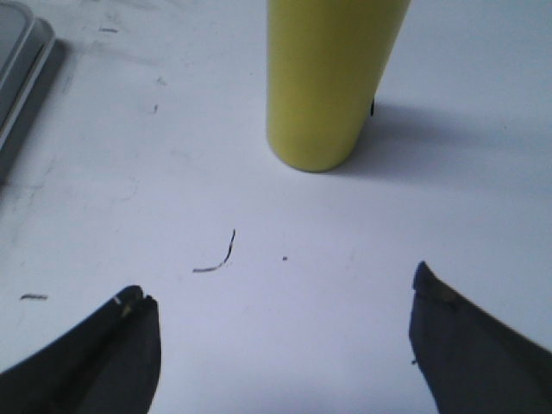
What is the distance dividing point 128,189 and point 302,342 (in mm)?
146

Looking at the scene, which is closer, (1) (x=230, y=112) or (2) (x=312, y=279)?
(2) (x=312, y=279)

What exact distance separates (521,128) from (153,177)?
26.4cm

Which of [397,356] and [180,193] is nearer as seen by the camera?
[397,356]

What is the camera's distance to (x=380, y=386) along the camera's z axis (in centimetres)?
23.5

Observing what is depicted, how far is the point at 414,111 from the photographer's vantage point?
314 millimetres

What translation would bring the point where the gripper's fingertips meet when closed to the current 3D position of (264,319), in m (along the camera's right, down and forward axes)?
(-0.008, 0.039, 0.131)

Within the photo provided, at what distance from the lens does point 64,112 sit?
30.0cm

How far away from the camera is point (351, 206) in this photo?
28.0cm

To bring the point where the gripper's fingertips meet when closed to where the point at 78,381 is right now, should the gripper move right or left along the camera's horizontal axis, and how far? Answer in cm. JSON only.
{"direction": "left", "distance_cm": 3.7}

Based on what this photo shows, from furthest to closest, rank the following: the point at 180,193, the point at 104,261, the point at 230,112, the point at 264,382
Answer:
the point at 230,112
the point at 180,193
the point at 104,261
the point at 264,382

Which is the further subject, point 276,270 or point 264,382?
point 276,270

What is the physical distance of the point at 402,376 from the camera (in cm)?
23.8

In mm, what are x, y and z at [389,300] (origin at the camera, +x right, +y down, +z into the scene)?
(69, 62, 255)

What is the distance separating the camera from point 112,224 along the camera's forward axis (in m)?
0.27

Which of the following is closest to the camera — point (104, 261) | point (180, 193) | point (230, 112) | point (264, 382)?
point (264, 382)

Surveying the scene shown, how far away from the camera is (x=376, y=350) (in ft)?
0.80

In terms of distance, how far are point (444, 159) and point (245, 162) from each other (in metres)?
0.14

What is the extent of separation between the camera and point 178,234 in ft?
0.88

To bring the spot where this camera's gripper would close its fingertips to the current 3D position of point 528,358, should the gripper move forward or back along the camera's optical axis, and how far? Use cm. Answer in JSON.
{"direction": "back", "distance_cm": 4.2}

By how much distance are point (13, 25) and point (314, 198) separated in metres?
0.23

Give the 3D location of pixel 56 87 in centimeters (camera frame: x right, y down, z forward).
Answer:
(-15.6, -7.9, 30.9)

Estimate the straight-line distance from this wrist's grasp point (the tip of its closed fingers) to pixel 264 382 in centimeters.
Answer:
13.7

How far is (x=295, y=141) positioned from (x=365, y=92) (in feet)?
0.18

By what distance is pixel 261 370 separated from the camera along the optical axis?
0.775 feet

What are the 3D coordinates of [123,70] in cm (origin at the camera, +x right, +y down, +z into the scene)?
(-11.2, -9.4, 31.9)

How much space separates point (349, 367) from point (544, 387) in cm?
18.6
